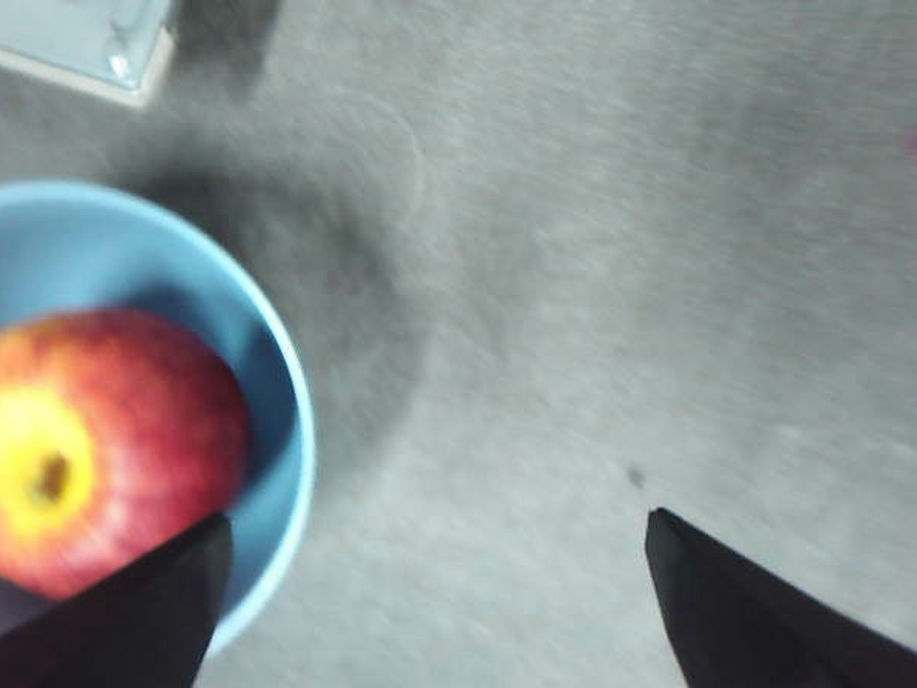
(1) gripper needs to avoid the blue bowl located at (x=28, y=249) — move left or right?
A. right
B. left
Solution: A. right
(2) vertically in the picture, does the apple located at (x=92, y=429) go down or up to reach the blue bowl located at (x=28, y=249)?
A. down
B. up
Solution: B. up
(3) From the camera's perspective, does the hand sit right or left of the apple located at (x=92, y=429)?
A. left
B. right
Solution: B. right
